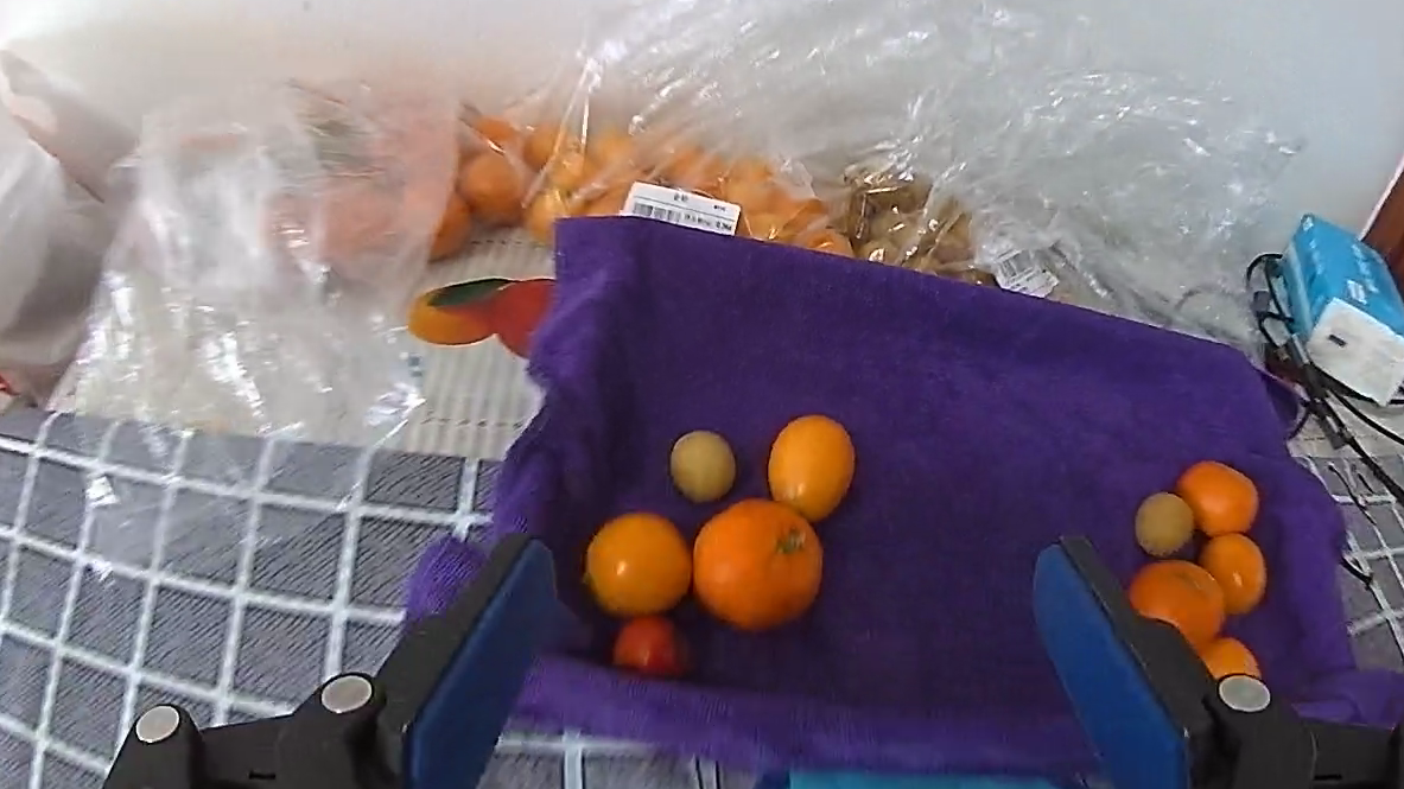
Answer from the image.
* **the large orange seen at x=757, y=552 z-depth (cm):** 21.8
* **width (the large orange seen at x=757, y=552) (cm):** 4.0
